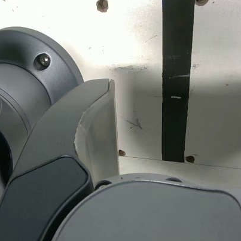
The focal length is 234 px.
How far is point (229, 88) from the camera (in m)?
0.169
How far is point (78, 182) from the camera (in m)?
0.067
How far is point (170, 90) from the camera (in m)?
0.181
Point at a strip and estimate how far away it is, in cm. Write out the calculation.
Position in the image: (176, 73)
Opposite edges: (162, 71), (190, 71)
Apparent size = 190 - 162 = 28 px
Physical size ≈ 2.0 cm
Depth = focal length × physical size / apparent size = 234 × 2.0 / 28 = 16.7 cm
